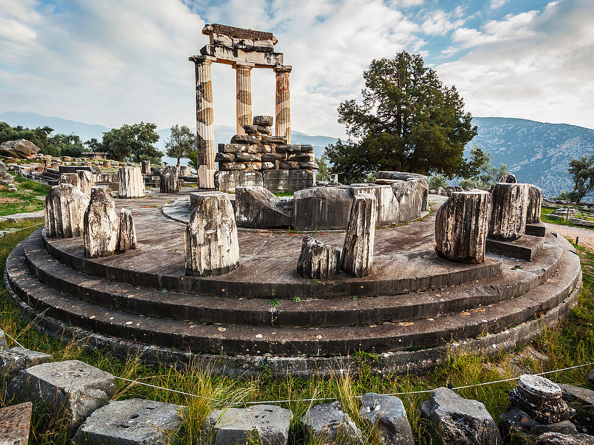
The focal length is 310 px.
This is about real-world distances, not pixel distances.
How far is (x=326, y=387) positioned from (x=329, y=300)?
2.64 feet

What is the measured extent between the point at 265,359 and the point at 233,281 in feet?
2.79

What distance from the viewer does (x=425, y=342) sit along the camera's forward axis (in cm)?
276

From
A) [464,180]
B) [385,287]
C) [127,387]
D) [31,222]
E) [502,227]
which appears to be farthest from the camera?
[464,180]

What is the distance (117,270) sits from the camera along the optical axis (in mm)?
3528

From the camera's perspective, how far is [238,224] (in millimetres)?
5569

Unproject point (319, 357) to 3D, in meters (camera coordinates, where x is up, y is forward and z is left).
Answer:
(-1.17, 2.64, -0.20)

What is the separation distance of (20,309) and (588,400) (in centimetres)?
554

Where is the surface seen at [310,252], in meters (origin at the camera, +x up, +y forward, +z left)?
(-0.31, 3.16, -0.15)

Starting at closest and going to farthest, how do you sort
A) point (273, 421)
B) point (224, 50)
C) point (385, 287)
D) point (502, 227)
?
point (273, 421)
point (385, 287)
point (502, 227)
point (224, 50)

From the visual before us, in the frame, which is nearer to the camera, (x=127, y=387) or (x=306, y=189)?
(x=127, y=387)

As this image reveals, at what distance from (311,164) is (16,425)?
378 inches

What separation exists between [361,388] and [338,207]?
329 centimetres

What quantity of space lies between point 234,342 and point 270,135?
29.3 feet

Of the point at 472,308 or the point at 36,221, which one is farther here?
the point at 36,221

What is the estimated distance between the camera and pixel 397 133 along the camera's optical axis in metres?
21.4

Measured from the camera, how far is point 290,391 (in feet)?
7.77

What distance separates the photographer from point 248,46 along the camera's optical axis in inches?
548

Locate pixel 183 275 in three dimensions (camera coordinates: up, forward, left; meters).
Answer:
(-0.56, 3.26, 1.19)

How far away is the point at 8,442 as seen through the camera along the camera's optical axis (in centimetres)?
170

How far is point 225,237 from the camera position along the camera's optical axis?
10.7 ft

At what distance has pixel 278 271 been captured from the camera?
341cm

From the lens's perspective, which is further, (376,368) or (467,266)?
(467,266)
